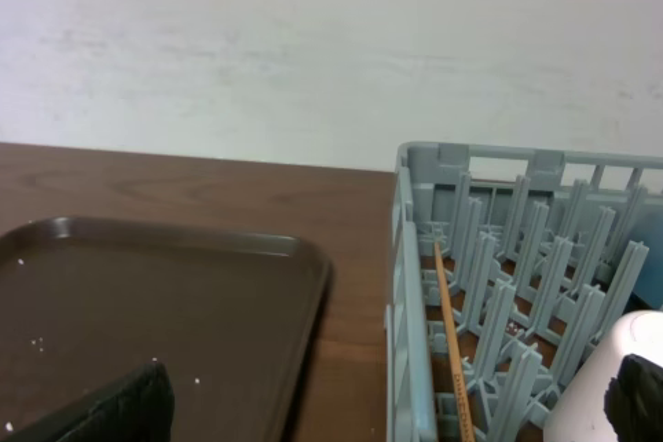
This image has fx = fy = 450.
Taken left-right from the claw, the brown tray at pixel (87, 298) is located 241mm left.
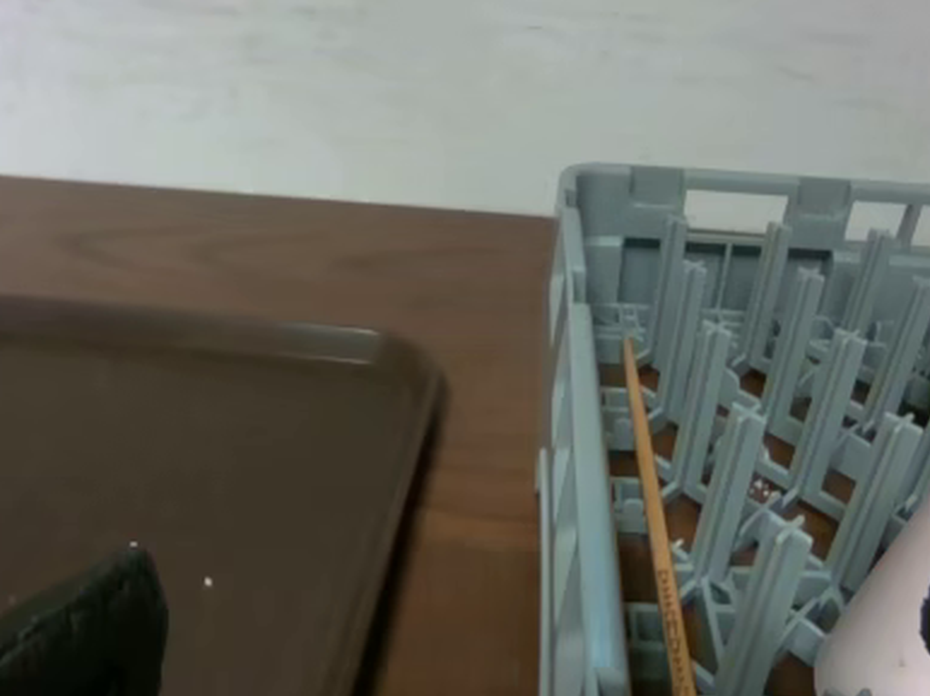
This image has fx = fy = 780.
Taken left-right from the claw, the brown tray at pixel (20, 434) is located 240mm left.
